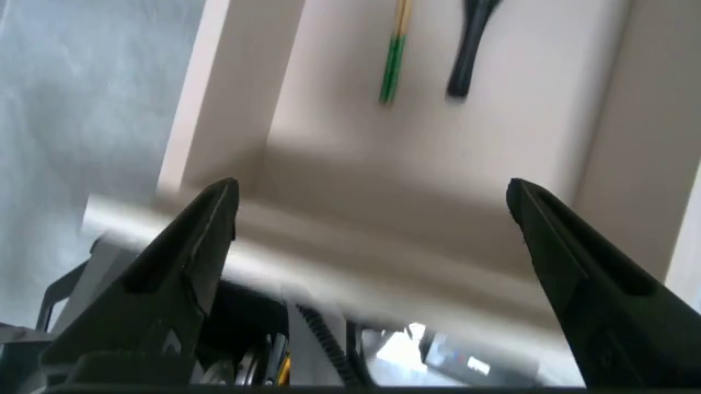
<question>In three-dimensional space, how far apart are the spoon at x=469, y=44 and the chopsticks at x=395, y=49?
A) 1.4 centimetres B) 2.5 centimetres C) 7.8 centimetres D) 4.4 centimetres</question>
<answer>C</answer>
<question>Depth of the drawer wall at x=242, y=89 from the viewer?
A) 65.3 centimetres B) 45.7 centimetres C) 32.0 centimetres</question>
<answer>C</answer>
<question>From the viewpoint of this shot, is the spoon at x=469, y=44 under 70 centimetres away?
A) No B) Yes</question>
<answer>B</answer>
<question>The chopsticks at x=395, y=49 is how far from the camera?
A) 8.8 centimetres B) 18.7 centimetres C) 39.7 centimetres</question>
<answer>C</answer>
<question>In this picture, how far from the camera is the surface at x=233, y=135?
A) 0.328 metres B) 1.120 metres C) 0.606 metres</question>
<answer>A</answer>
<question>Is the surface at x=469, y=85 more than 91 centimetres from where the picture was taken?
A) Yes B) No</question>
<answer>B</answer>
